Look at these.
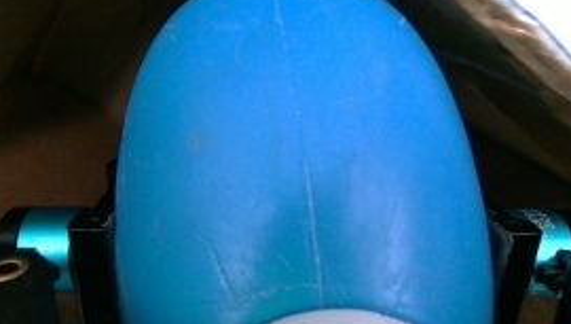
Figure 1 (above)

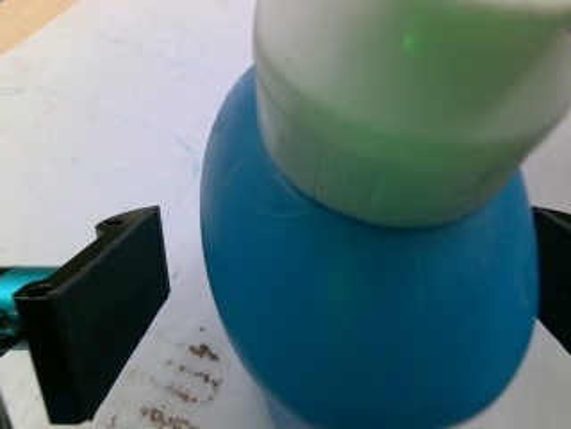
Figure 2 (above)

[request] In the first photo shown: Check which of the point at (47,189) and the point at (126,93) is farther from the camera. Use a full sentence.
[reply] Of the point at (47,189) and the point at (126,93), the one sitting further away is the point at (126,93).
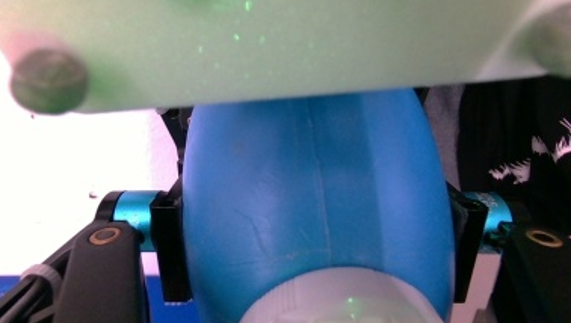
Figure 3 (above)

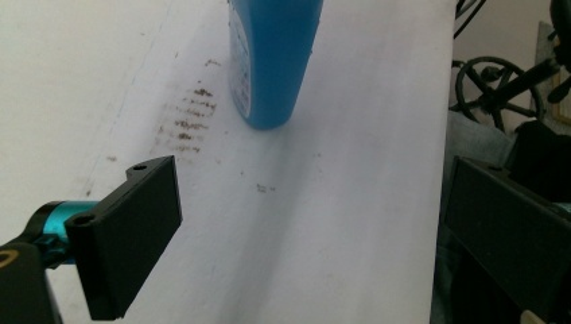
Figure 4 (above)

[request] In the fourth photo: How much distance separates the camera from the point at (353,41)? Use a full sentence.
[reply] The distance from the camera to the point at (353,41) is 0.303 m.
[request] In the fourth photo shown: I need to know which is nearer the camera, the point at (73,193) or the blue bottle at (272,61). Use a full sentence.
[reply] Depth-wise, of the point at (73,193) and the blue bottle at (272,61), the nearer is the blue bottle at (272,61).
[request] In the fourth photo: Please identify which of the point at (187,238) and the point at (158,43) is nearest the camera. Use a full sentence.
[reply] Of the point at (187,238) and the point at (158,43), the shallower in depth is the point at (187,238).
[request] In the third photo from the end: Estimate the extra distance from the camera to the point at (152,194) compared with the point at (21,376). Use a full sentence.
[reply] Measured from the camera, the point at (152,194) sits behind the point at (21,376) by 0.056 m.
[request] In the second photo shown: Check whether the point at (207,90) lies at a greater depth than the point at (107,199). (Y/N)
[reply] Y.
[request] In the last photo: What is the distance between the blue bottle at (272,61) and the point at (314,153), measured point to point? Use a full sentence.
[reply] The distance of the blue bottle at (272,61) from the point at (314,153) is about 0.109 m.
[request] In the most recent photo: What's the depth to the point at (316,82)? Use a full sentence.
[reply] The range from the camera to the point at (316,82) is 0.284 m.
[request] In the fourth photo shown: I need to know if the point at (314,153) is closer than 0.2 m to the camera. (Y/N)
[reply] N.
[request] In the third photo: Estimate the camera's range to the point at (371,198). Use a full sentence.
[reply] Seen from the camera, the point at (371,198) lies at a depth of 0.065 m.
